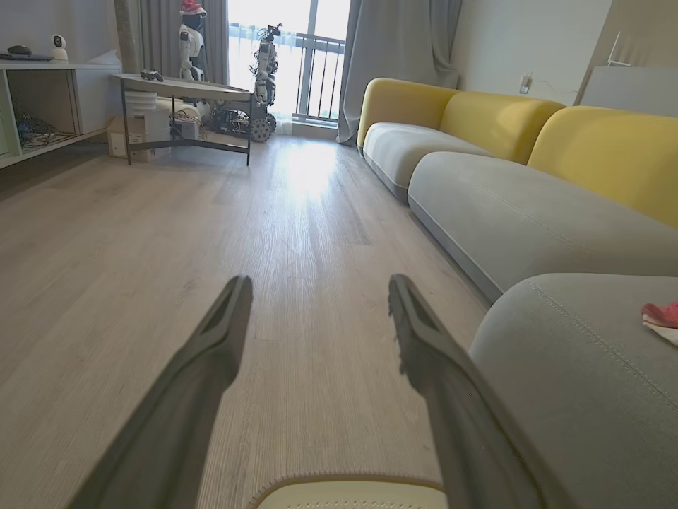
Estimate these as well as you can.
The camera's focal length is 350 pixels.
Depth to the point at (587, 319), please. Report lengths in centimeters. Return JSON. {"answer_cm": 50.1}
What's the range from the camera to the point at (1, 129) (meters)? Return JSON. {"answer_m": 1.221}
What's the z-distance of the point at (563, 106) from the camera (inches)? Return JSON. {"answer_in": 70.1}
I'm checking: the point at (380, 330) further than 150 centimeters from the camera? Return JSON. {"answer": false}
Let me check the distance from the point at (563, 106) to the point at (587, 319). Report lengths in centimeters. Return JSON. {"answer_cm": 174.3}
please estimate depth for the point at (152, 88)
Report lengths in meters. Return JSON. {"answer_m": 1.786}
